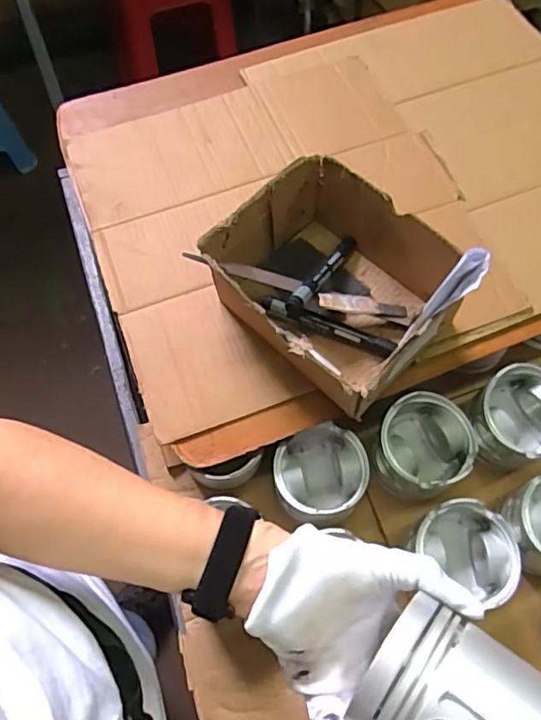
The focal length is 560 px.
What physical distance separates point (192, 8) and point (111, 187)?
1.160 metres

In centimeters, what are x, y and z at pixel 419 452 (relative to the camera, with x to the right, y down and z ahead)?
(15.9, 9.9, 60.6)

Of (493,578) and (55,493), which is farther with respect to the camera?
(493,578)

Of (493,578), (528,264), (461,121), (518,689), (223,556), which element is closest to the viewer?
(518,689)

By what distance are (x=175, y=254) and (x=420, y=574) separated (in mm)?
426

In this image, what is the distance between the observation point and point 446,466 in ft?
1.944

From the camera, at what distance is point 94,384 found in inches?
54.55

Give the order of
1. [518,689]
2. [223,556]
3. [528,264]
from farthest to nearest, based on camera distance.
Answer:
[528,264] > [223,556] > [518,689]

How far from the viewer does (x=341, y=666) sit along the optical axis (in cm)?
37.0

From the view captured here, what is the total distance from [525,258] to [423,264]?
155mm

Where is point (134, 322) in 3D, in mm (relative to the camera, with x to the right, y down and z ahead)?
(-143, -40, 592)

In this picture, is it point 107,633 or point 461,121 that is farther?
point 461,121

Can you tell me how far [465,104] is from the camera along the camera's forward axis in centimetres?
72.9

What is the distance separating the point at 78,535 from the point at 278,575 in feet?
0.408

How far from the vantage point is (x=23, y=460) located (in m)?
0.337

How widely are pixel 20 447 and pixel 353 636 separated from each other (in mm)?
248

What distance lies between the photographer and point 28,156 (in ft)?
5.354

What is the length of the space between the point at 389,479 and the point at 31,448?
1.190ft

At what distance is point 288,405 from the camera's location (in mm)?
552

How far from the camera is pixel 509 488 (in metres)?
0.618

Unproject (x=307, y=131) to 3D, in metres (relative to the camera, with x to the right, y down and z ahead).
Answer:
(0.047, -0.290, 0.712)

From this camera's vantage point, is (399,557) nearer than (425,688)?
No

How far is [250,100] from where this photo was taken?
2.424ft
